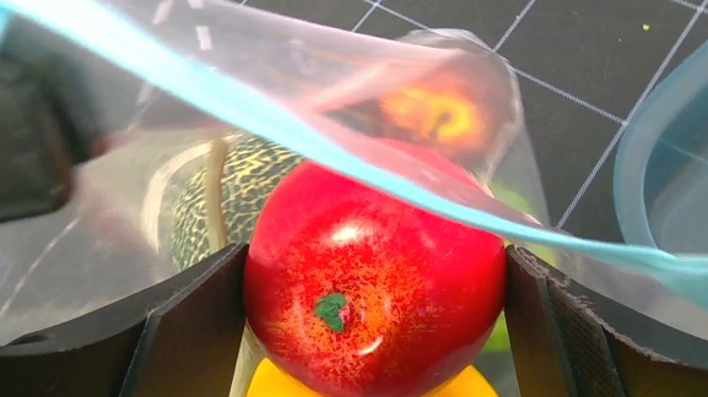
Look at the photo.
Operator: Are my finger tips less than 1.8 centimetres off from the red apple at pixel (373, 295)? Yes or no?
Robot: No.
